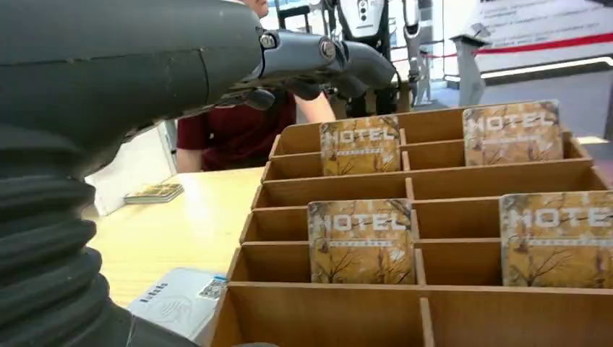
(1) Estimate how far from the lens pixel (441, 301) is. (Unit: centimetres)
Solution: 13.5 cm
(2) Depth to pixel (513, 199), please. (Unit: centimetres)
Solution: 14.0 cm
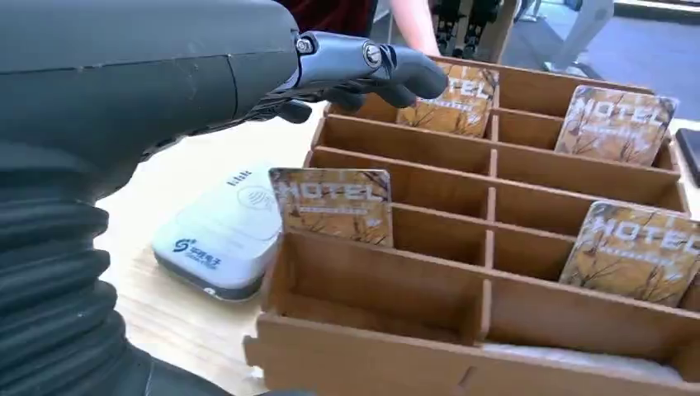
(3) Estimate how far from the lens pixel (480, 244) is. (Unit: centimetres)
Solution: 18.7 cm
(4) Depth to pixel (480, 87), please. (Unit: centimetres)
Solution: 21.3 cm
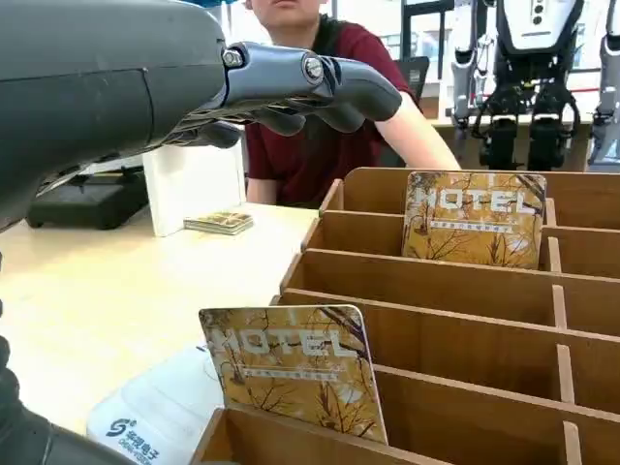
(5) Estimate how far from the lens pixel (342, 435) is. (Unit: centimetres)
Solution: 12.8 cm
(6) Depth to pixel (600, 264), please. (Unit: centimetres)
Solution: 17.3 cm
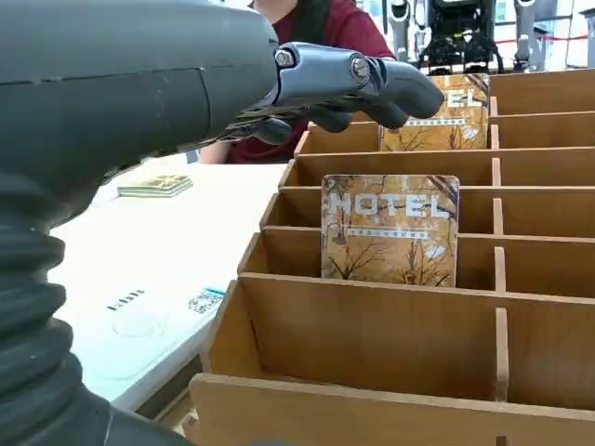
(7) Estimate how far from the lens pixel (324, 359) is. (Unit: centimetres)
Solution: 15.8 cm
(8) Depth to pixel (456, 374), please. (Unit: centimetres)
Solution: 13.8 cm
